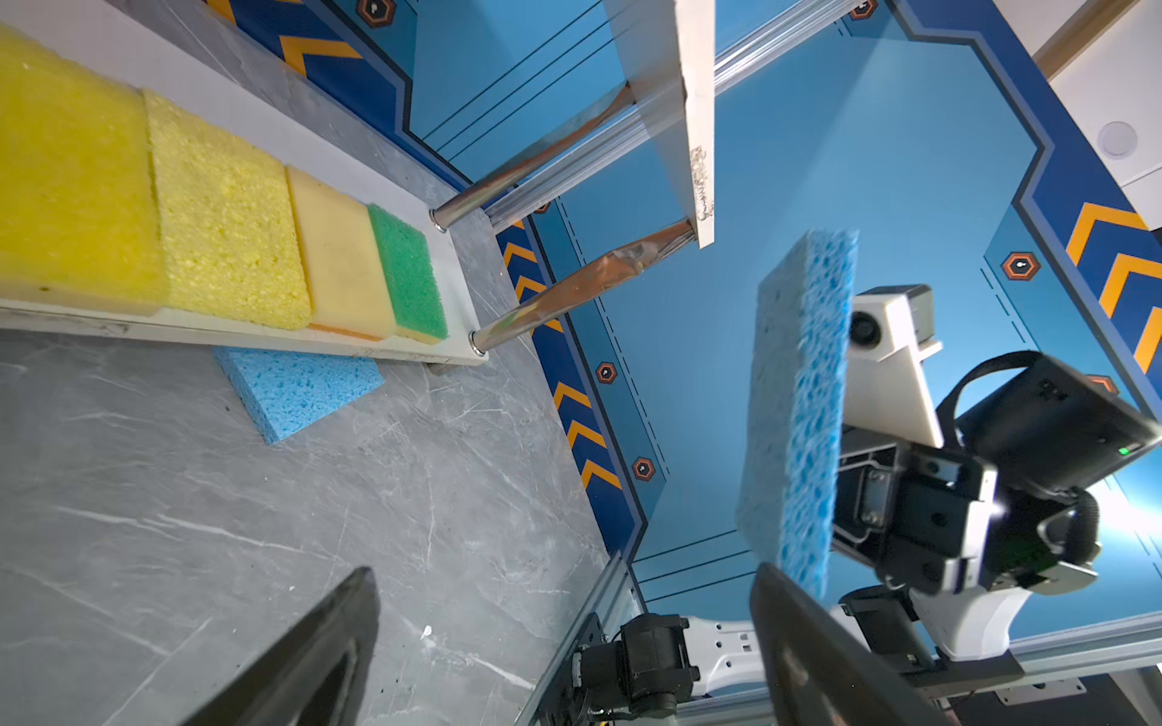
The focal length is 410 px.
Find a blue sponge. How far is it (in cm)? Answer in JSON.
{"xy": [784, 512], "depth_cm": 14.5}
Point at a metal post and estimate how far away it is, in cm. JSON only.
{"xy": [619, 265], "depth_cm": 42.4}
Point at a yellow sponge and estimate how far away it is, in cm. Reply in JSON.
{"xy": [224, 198], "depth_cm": 24.2}
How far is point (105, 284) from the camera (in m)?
0.174
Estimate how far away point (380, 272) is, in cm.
33.9
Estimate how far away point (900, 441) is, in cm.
21.7
